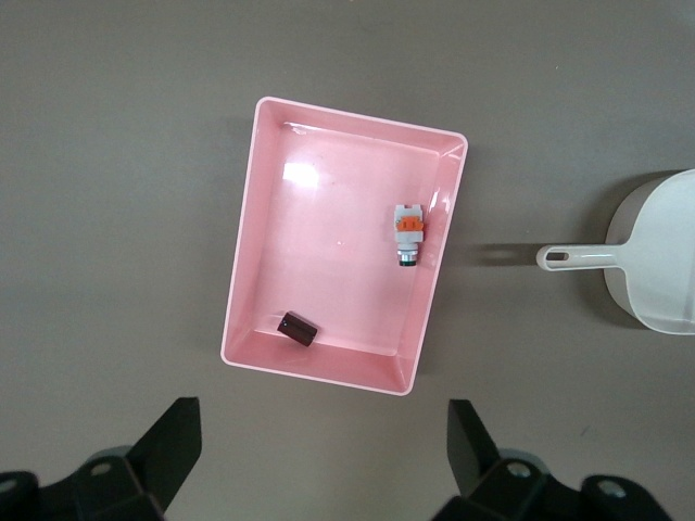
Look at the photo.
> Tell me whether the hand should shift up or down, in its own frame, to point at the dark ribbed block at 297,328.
down
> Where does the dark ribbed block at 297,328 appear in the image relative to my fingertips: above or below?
above
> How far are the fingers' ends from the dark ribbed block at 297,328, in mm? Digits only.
440
